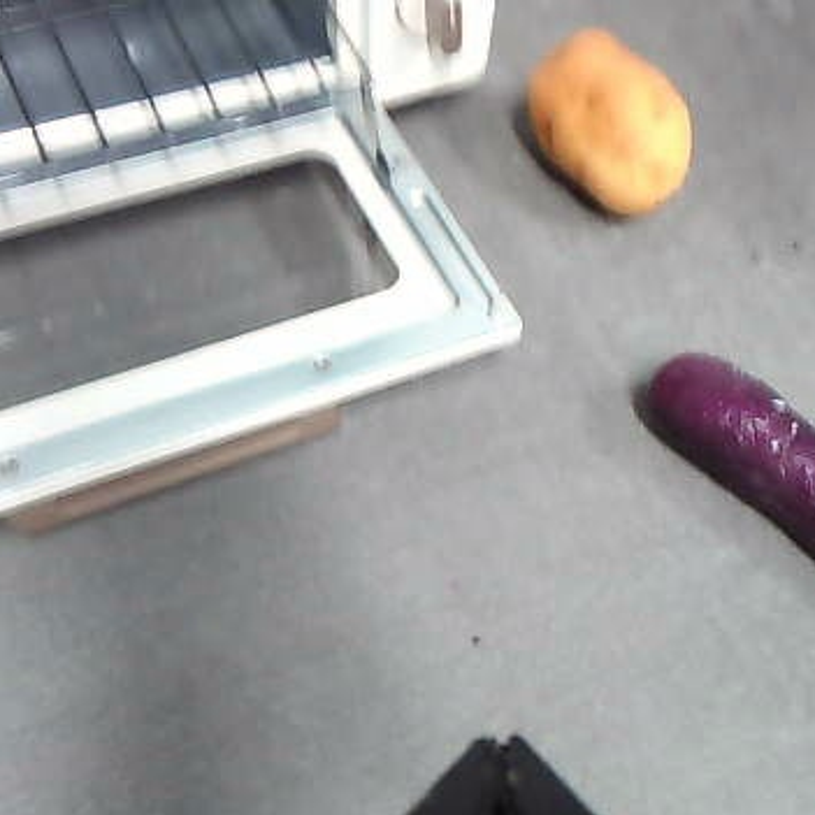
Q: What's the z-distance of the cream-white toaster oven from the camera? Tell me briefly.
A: Looks like 480 mm.
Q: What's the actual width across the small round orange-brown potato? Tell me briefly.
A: Approximately 86 mm.
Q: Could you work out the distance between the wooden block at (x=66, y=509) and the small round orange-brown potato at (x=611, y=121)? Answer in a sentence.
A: They're about 296 mm apart.
